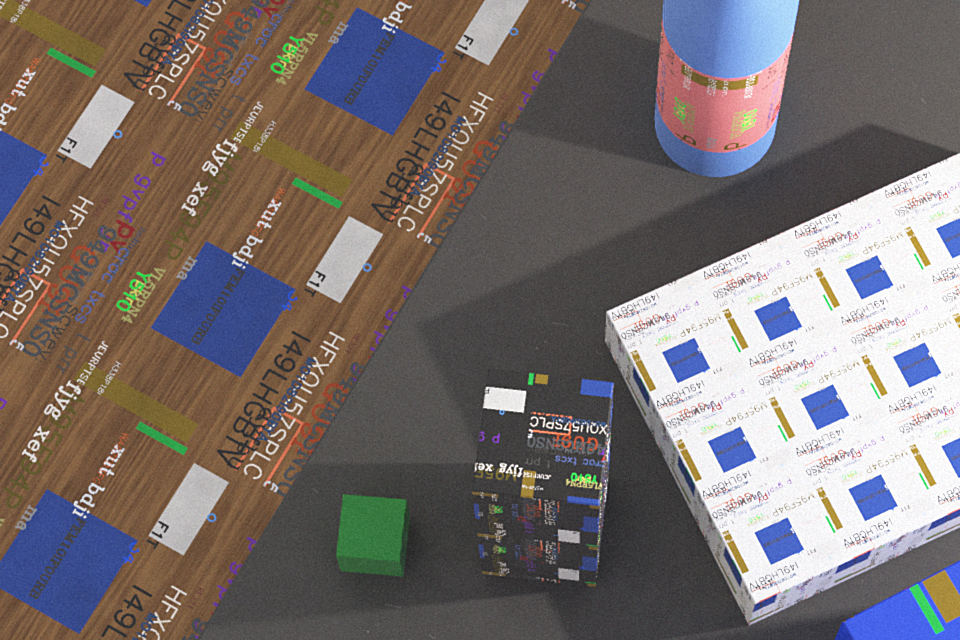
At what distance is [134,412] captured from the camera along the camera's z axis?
2357 millimetres

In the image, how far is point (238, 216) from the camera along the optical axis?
7.917 feet

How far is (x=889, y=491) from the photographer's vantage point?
61.90 inches

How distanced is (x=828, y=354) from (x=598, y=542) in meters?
0.18

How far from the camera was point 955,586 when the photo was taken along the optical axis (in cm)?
132.0

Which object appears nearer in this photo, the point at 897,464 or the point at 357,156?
the point at 897,464

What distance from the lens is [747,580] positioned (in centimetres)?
155.8

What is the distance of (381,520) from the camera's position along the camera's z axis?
159.5 cm

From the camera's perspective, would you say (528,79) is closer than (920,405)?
No

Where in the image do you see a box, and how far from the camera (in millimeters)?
[542, 476], 1448 millimeters

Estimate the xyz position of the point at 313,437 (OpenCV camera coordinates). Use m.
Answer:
(-0.143, 0.101, 2.344)

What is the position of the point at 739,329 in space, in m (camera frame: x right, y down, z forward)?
(0.153, 0.006, 1.607)

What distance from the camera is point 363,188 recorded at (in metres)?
2.42

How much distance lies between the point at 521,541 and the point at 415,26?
101.5 centimetres

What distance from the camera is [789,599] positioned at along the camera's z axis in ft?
5.21

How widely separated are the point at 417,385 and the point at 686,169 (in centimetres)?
21.8

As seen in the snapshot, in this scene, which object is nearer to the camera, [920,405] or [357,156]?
[920,405]

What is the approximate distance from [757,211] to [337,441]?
297 millimetres
